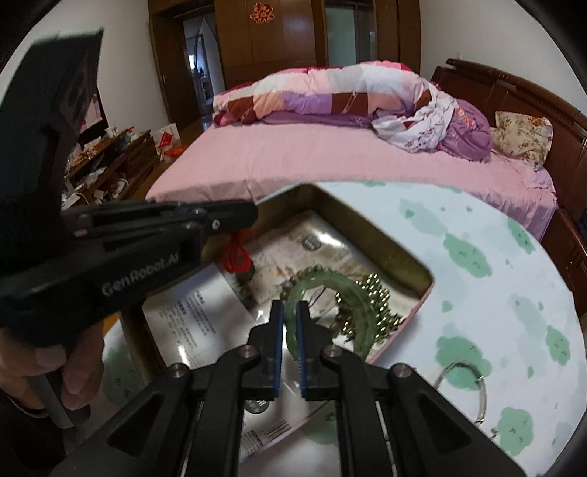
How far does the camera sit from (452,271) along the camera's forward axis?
185mm

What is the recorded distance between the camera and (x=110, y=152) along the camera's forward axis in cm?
131.9

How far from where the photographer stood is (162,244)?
69 mm

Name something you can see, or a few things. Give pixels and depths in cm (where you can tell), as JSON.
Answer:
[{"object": "cluttered low cabinet", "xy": [109, 161], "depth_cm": 132.0}, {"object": "thin silver bangle", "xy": [475, 382]}, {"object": "green-cloud cloth", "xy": [478, 235], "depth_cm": 20.9}, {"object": "green jade bangle", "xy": [353, 294]}, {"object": "red tassel cord", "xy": [237, 253]}, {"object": "gold chain", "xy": [379, 294]}]

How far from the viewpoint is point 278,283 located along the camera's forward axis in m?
0.187

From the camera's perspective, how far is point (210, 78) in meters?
3.130

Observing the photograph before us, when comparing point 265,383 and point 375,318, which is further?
point 375,318

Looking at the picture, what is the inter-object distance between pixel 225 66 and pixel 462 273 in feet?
10.796

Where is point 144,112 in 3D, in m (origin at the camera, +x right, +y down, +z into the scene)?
(-1.774, -1.555, 1.974)

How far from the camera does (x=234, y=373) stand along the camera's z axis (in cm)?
6.4

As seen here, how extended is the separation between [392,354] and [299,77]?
113.1 cm

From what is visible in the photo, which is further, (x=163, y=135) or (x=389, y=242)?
(x=163, y=135)

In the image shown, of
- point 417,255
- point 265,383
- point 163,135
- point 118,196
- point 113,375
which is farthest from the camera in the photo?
point 163,135

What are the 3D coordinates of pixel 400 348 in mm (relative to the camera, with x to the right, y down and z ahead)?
(83, 83, 145)

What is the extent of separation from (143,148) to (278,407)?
2243 millimetres

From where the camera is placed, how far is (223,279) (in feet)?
0.616

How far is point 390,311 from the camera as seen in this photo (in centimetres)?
15.9

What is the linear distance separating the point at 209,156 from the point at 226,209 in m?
0.761
